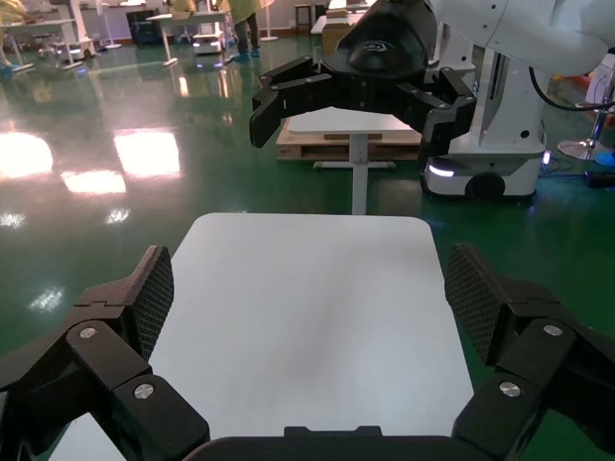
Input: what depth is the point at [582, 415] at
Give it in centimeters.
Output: ~10.6cm.
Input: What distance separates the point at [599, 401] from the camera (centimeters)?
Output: ~10.1cm.
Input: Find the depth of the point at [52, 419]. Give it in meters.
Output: ~0.094m.
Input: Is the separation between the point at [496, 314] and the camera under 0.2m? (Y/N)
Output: Y.
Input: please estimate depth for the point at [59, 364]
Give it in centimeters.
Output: ~9.8cm.
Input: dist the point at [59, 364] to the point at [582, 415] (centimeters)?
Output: ~12.5cm.
